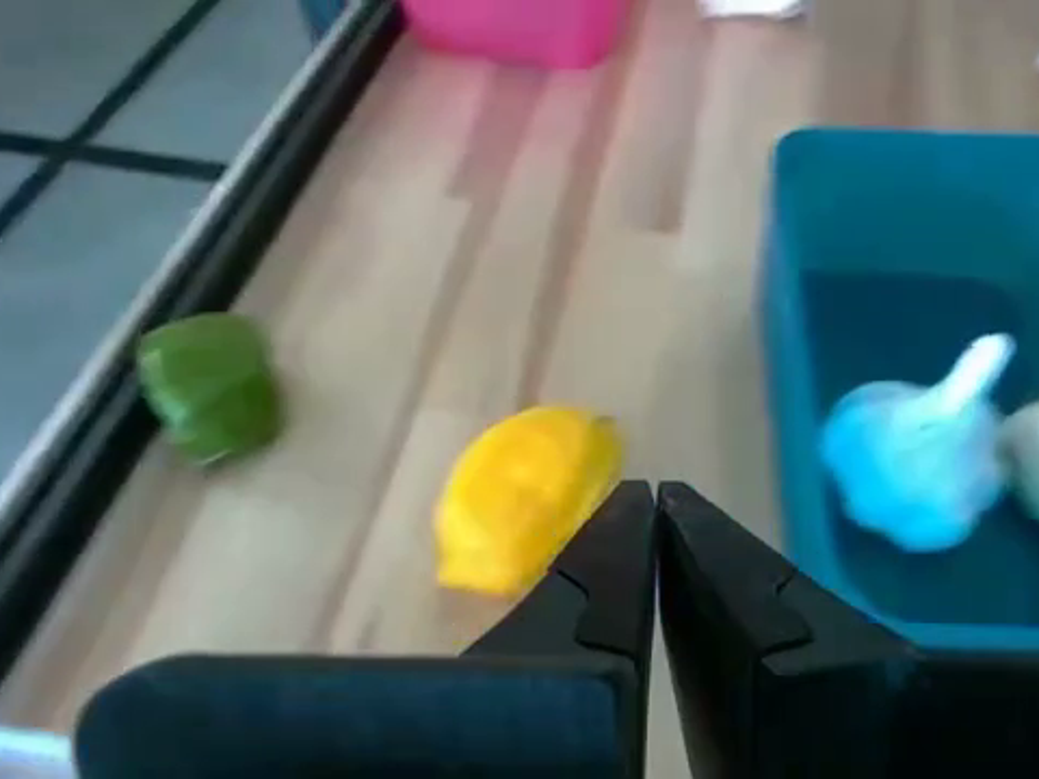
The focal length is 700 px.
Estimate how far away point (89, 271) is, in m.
1.49
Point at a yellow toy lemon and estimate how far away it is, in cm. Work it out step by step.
Pixel: (522, 496)
Opposite edges: (445, 587), (584, 412)
Size in the image = √((584 - 445)² + (587 - 412)²) = 223 px
True size ≈ 6.8 cm
Depth = focal length · true size / size in the image = 700 · 6.8 / 223 = 21.3 cm
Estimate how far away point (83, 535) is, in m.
0.24
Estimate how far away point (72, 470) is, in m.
0.24
